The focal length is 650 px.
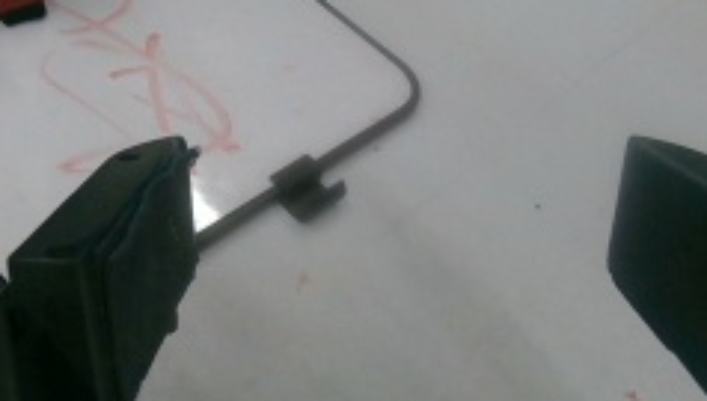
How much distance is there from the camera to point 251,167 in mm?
205

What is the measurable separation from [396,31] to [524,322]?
135mm

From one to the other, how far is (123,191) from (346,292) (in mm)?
116

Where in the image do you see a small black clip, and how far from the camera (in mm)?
(307, 188), 204 mm

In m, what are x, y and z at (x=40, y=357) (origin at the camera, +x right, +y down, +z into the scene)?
(-0.033, 0.017, 0.070)

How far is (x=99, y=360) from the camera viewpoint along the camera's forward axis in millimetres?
70

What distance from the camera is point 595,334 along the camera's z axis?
203mm

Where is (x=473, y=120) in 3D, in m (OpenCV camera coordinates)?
(0.047, -0.031, 0.249)

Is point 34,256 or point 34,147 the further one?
point 34,147

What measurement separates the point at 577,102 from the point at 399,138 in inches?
3.57

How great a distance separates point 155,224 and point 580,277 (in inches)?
6.57

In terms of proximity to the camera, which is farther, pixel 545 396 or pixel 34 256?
pixel 545 396

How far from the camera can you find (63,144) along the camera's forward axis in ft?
0.632

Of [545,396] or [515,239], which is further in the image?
[515,239]

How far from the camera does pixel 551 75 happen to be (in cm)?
28.0

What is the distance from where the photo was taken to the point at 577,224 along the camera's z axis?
0.753 ft

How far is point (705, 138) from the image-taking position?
11.02 inches

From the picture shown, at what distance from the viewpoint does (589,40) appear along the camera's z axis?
0.306m
